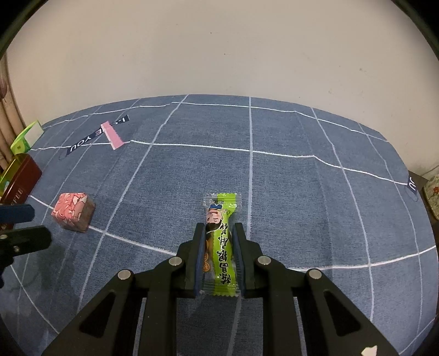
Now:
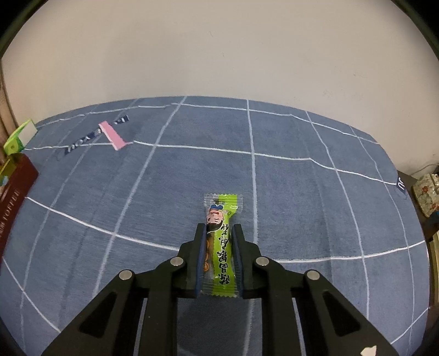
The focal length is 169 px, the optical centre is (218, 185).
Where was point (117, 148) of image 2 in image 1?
[114, 148]
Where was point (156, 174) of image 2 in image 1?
[150, 173]
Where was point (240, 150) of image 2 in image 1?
[238, 148]
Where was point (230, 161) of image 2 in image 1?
[227, 160]
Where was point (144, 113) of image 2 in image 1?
[144, 113]
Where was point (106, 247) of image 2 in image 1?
[97, 245]
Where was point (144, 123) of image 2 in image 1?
[143, 122]
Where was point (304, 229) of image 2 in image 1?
[304, 233]
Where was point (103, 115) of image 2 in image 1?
[107, 116]
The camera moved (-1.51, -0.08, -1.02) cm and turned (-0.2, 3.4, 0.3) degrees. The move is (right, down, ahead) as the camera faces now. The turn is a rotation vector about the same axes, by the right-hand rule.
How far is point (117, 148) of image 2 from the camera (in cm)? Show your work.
Match in image 1: (114, 148)
Lens distortion: too large to triangulate
Depth ≈ 20.2 cm
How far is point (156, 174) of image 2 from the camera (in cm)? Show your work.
Match in image 1: (150, 173)
Lens distortion: too large to triangulate
Depth ≈ 17.5 cm
